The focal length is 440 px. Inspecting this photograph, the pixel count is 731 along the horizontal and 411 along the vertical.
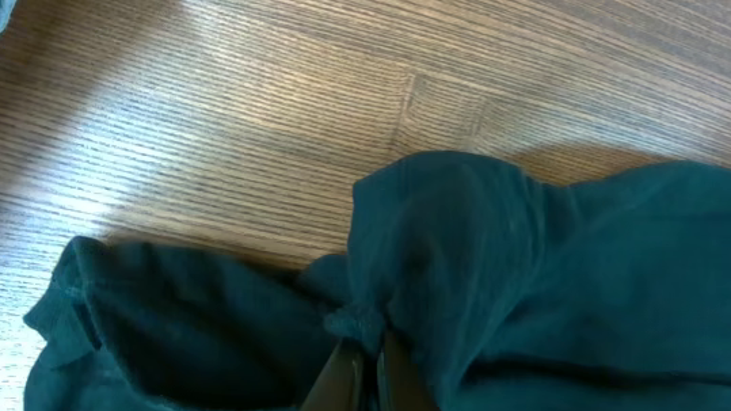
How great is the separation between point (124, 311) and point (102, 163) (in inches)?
2.43

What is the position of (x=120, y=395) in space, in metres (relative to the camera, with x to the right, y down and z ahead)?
(-0.106, 0.082, 0.193)

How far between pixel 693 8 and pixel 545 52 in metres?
0.09

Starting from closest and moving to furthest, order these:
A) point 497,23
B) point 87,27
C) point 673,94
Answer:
point 87,27 < point 497,23 < point 673,94

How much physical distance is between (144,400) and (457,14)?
22.1 centimetres

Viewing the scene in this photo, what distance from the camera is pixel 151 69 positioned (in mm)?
181

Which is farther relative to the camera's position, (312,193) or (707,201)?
(707,201)

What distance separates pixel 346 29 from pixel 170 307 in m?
0.14

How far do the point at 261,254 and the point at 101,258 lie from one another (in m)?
0.06

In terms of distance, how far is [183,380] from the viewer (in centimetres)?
19.3

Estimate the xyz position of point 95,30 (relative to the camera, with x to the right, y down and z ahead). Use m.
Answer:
(-0.108, -0.070, 0.175)

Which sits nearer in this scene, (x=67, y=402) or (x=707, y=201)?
(x=67, y=402)

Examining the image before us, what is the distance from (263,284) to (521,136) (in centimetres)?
14.2

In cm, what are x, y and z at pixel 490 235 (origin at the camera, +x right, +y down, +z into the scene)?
(5.7, 1.3, 19.8)

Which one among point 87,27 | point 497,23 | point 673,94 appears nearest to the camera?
point 87,27

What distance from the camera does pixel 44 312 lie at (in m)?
0.18

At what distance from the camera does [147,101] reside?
183 millimetres

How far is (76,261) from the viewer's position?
181 millimetres

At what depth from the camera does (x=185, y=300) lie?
0.634ft

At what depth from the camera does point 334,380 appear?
0.232 feet

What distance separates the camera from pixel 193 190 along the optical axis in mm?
192

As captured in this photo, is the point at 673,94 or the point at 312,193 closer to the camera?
the point at 312,193

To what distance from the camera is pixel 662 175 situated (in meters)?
0.23
